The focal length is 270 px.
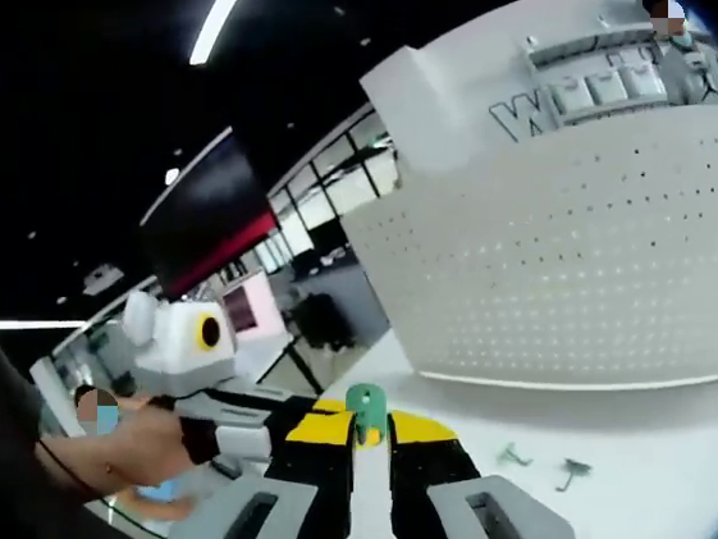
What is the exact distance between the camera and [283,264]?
5371mm

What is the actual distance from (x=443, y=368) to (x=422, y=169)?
2526mm

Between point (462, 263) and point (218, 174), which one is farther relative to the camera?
point (218, 174)

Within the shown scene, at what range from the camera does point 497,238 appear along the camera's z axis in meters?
0.312

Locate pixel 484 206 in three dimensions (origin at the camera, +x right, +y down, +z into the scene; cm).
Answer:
(15.4, -8.0, 30.5)

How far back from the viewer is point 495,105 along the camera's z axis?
2031 mm

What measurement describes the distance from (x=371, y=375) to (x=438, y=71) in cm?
291.8

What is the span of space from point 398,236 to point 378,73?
113.05 inches

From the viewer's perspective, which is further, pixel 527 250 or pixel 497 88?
pixel 497 88

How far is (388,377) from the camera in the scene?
0.607 m

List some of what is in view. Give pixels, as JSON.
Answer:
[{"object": "hook assembly", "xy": [365, 407]}, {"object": "counter", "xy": [673, 480]}]

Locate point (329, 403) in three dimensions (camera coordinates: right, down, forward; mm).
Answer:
(-21, 94, 173)

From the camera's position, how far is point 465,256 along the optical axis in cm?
35.8

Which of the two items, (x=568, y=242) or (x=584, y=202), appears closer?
(x=584, y=202)

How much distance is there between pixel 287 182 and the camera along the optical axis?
17.131 feet

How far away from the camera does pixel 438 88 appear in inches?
86.15

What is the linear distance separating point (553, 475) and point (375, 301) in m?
2.240

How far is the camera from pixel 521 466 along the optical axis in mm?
241
